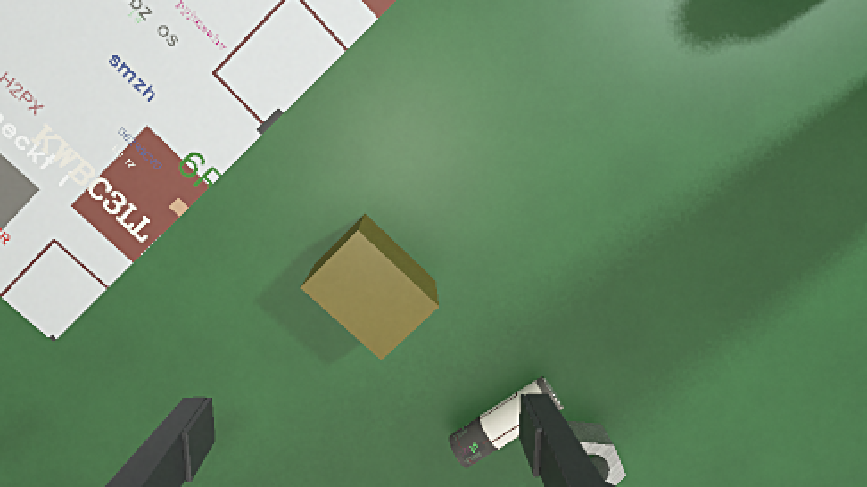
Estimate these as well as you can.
How far should the hand move laterally to line up with the sheet of paper @ x=131, y=56? Answer: 13.5 centimeters to the left
Measured only along the gripper's pointing direction, how far away from the fingertips is the battery @ x=495, y=425? Answer: 13.3 centimeters
is it lined up with point x=436, y=352 within 3 centimeters or not Answer: no
